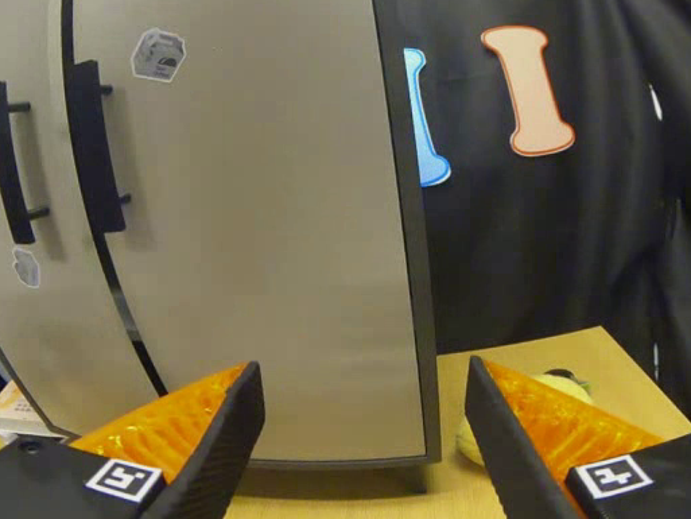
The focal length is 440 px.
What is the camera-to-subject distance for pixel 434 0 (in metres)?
0.690

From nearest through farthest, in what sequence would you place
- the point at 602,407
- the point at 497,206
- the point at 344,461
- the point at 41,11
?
the point at 41,11 → the point at 344,461 → the point at 602,407 → the point at 497,206

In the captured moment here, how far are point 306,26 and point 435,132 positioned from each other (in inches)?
20.22

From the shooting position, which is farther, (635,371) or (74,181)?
(635,371)

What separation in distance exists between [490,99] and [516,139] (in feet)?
0.335

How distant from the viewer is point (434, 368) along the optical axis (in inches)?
14.31

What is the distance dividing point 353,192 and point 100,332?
30.3cm

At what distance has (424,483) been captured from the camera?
49.1cm

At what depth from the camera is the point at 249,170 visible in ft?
0.992

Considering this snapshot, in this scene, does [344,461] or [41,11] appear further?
[344,461]

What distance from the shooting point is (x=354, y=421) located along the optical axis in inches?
15.71

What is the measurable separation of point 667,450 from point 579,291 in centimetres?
88.0

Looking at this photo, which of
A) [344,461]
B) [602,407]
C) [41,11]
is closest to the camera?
[41,11]

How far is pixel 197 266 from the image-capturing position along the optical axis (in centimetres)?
33.9

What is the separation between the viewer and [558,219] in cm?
79.3

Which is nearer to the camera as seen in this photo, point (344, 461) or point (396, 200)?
point (396, 200)

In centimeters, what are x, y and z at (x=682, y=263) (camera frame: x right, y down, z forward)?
(70.6, 4.8, 70.5)

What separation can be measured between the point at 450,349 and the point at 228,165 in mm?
699

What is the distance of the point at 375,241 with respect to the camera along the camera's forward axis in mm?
318

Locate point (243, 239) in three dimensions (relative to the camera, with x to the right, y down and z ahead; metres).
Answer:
(-0.079, -0.016, 0.325)

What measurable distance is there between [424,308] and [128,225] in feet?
0.843

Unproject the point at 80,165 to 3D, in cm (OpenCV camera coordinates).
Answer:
(-20.9, -7.3, 28.1)

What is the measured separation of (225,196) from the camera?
31.2 centimetres
